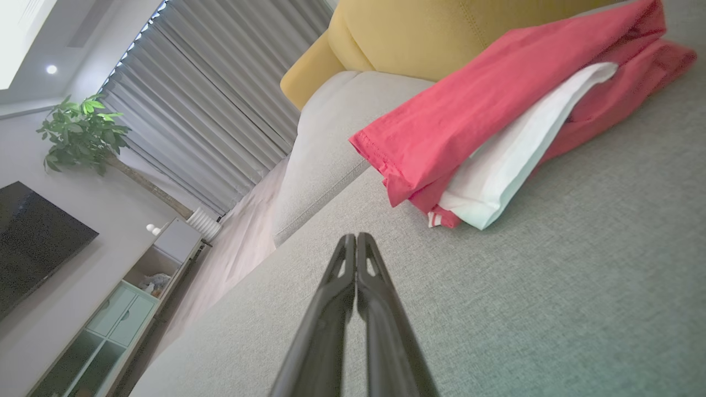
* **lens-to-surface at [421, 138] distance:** 22cm.
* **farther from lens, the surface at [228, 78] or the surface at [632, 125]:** The surface at [228, 78].
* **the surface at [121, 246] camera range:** 250cm.
